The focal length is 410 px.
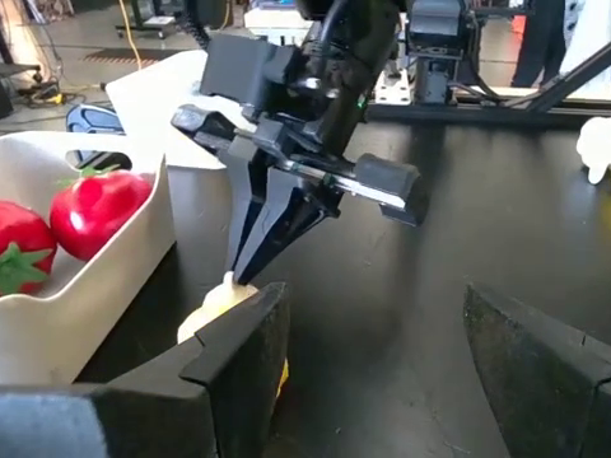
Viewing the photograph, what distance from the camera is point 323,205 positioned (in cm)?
25.7

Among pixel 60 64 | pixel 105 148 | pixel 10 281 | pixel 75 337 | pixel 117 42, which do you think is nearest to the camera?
pixel 75 337

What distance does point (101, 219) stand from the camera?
29.0cm

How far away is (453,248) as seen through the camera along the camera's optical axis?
328 millimetres

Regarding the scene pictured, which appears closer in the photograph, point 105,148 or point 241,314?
point 241,314

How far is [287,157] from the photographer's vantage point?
9.79 inches

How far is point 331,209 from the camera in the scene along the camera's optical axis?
0.265 metres

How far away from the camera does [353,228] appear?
0.359 metres

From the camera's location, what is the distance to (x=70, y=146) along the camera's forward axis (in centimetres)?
34.7

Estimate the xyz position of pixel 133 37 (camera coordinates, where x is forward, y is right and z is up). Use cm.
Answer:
(450.5, -179.8, 201.2)

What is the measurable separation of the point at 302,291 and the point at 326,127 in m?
0.119

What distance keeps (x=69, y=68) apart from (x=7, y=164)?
3973 mm

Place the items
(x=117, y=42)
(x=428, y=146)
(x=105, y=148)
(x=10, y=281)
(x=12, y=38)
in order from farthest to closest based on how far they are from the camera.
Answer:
(x=117, y=42) > (x=12, y=38) > (x=428, y=146) > (x=105, y=148) > (x=10, y=281)

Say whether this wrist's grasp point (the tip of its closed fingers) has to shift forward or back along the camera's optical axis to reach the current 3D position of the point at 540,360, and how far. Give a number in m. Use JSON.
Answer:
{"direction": "back", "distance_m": 0.040}

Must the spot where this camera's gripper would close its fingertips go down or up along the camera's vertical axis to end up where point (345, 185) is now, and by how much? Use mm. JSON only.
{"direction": "up", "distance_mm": 46}

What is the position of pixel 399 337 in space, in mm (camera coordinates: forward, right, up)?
(257, 60, -69)

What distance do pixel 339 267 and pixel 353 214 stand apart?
2.99 inches

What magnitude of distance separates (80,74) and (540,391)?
4120 mm

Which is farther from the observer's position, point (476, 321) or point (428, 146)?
point (428, 146)

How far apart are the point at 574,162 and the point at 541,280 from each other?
0.236m

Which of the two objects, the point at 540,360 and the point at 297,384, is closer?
the point at 540,360

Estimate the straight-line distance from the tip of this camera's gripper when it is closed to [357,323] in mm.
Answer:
166

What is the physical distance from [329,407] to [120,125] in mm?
429

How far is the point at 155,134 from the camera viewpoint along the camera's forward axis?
0.449 metres

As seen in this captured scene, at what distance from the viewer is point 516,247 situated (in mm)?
325

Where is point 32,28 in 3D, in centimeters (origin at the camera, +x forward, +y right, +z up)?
(369.5, -229.1, 169.2)

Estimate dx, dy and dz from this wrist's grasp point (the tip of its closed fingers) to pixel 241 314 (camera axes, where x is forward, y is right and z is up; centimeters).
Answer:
(-2.5, -3.3, 0.3)
